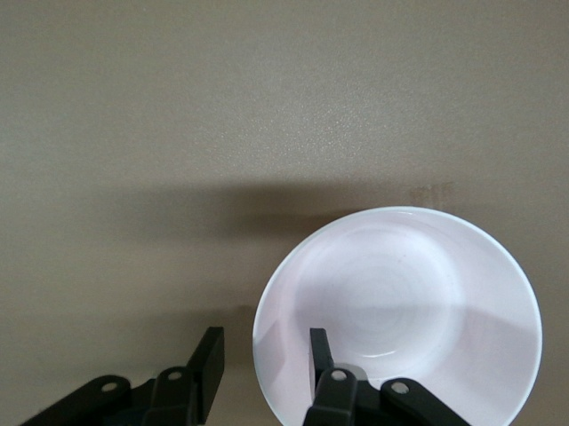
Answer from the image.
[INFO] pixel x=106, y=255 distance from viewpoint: 18.8 centimeters.
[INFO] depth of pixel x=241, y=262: 18.5 centimeters.
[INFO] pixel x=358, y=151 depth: 17.5 centimeters.
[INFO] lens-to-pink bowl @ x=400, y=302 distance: 18.1 centimeters.
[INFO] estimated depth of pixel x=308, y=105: 17.3 centimeters.
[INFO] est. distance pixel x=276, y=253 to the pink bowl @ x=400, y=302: 7.0 centimeters.
